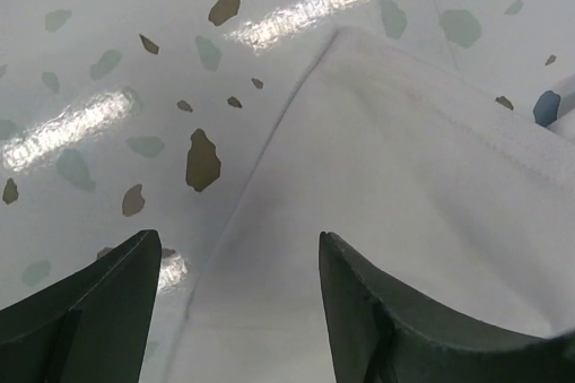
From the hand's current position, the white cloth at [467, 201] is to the right.
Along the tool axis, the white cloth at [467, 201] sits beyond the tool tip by 4 cm.
